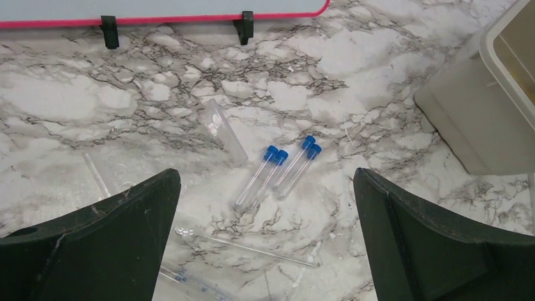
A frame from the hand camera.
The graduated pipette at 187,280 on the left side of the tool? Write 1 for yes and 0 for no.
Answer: 1
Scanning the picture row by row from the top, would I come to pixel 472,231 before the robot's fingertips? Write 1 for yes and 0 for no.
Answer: 0
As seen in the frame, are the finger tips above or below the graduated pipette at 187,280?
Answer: above
